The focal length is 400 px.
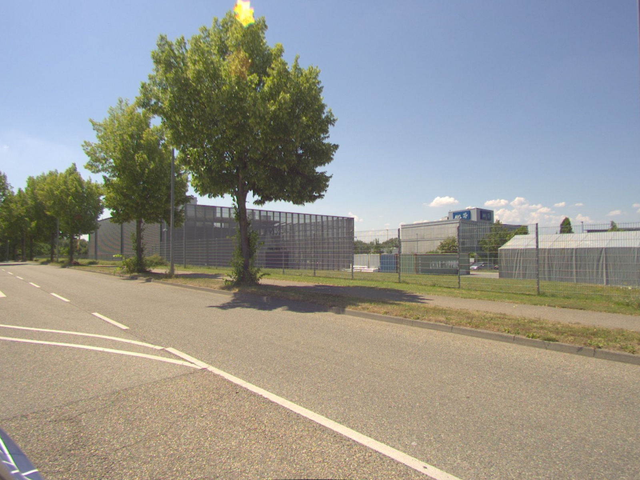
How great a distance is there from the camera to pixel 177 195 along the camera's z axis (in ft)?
67.3

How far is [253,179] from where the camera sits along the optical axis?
41.7 feet

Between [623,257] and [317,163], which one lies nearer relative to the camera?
[317,163]

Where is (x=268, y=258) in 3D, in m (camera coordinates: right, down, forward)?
(-2.81, 0.98, 21.72)

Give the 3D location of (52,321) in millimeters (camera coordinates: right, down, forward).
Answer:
(-5656, 1673, 8355)

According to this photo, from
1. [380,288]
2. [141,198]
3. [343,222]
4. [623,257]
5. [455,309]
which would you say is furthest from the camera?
[343,222]

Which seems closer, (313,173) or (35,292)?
(313,173)

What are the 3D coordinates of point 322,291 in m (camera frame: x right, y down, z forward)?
(0.07, 1.65, 13.22)

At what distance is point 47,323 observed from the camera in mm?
8064

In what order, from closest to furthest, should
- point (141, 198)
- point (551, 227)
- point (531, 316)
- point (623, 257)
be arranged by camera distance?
point (531, 316), point (551, 227), point (141, 198), point (623, 257)

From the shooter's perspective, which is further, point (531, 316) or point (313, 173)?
point (313, 173)

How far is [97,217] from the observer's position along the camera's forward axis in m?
35.0

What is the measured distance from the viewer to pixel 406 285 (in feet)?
49.7

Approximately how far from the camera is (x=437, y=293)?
12.4 meters

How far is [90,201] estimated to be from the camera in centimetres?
3424

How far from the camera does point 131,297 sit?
12.5 m

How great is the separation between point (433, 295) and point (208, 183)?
812 centimetres

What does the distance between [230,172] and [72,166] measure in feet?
92.4

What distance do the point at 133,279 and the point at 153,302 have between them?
344 inches

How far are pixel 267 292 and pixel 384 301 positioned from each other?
3706mm

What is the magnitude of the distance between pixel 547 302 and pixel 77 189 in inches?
1392

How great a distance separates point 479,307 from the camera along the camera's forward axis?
9337mm

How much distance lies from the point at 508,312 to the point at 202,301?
7.82 meters
